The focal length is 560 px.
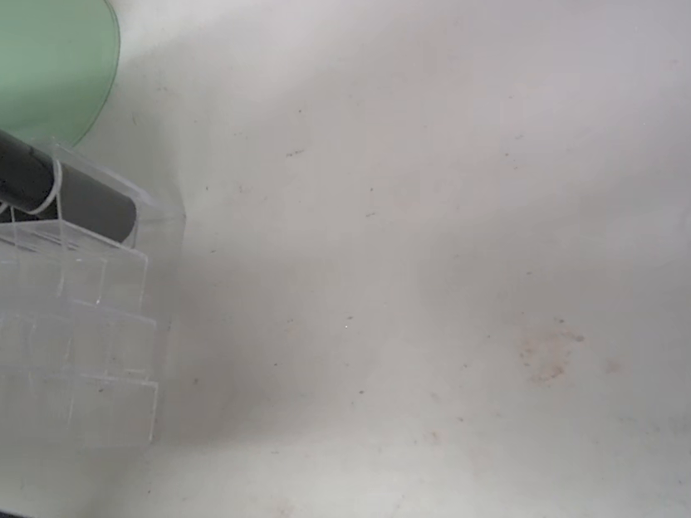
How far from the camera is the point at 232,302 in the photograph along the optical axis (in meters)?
0.229

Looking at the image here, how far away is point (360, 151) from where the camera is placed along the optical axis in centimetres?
22.3

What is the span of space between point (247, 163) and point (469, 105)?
9.5cm

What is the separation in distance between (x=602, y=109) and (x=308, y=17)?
12.8 centimetres

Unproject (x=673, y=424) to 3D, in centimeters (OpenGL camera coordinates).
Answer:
(9.3, -4.4, -16.3)

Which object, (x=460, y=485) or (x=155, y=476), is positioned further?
(x=155, y=476)

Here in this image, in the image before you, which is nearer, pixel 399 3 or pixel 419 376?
pixel 419 376

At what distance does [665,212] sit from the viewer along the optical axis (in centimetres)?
17.7

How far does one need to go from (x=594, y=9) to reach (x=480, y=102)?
0.047 meters

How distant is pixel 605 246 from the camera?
0.594ft

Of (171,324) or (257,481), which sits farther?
(171,324)

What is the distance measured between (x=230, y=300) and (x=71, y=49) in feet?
0.478

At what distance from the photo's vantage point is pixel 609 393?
0.171m

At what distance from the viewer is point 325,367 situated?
0.207m

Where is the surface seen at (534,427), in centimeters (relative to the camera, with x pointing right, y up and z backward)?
(5.8, -4.9, -17.6)

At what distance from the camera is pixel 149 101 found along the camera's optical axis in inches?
10.86

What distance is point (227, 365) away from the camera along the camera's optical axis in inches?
8.76
